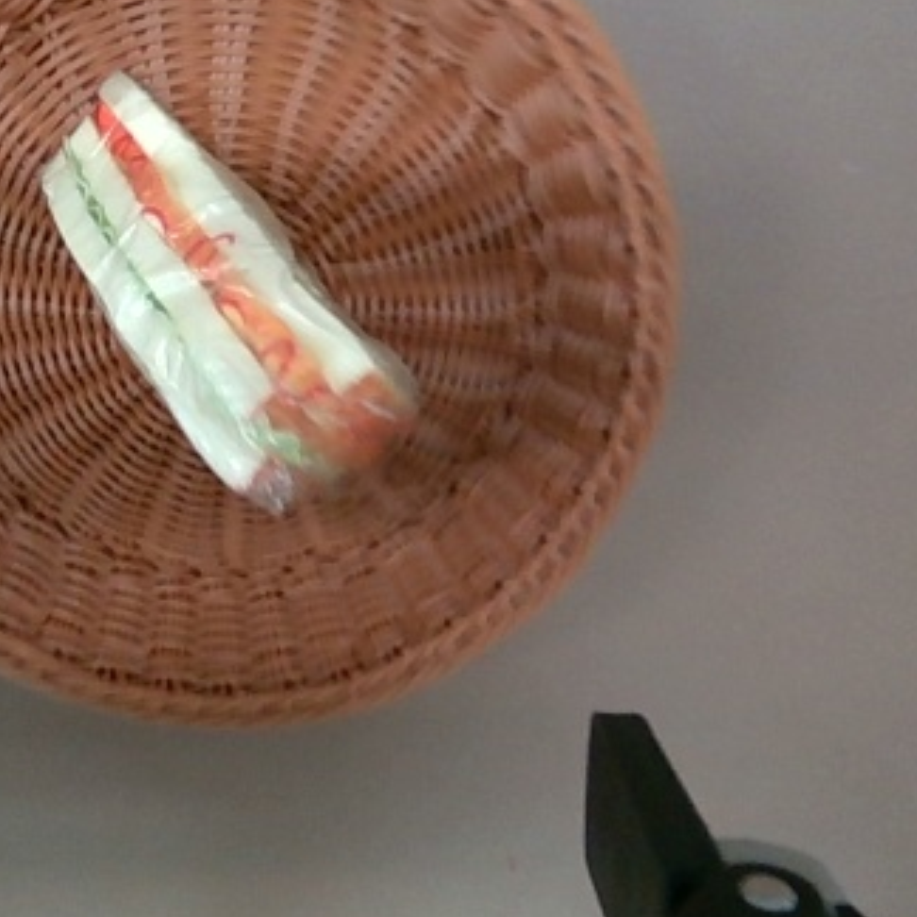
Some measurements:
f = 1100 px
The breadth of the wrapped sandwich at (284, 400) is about 5.3 cm.
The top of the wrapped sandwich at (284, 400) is 13.3 cm above the tabletop.
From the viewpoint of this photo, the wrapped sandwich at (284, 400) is 27.3 cm away.
